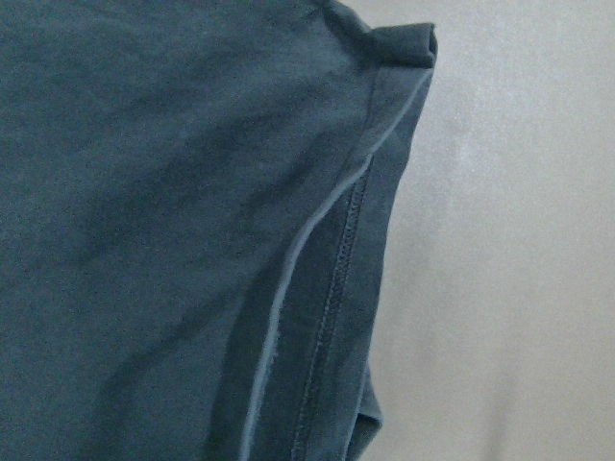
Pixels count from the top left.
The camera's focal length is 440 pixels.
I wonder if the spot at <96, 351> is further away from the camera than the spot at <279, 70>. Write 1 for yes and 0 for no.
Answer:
0
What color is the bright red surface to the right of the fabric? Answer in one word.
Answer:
Whitish
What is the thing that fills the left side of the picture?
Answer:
A piece of dark cloth
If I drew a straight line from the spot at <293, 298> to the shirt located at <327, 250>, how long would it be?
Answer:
2.4 cm
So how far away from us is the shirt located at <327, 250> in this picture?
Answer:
18.5 cm
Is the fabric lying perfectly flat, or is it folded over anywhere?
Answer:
It is folded over along its right side.
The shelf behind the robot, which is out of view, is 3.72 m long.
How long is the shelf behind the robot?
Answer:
3.72 m
